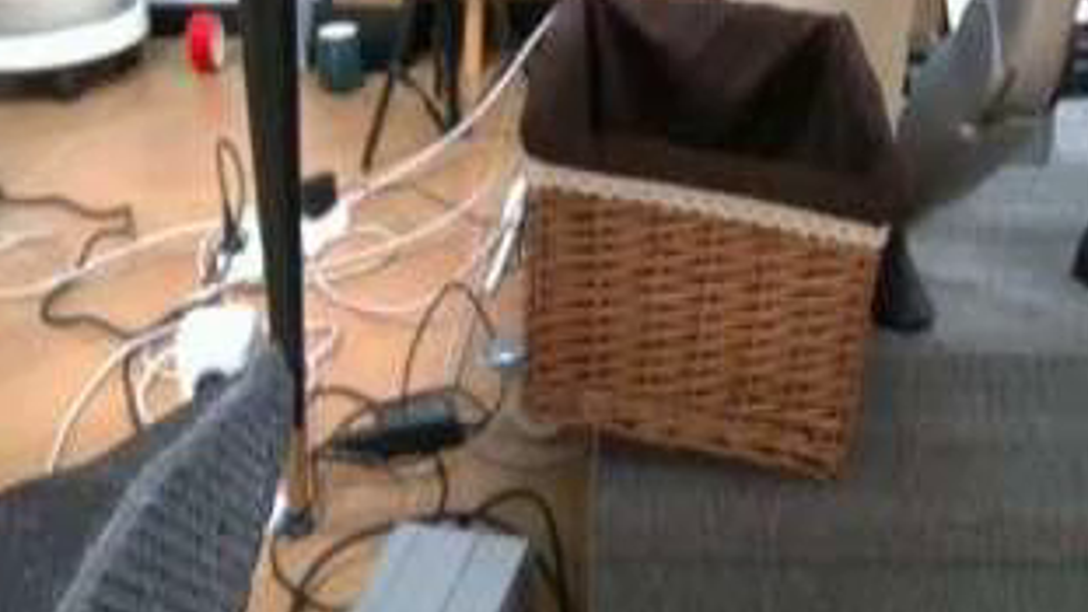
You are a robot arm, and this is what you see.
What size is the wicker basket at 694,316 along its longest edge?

About 11.1 inches

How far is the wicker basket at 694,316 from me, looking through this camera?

About 37.2 inches

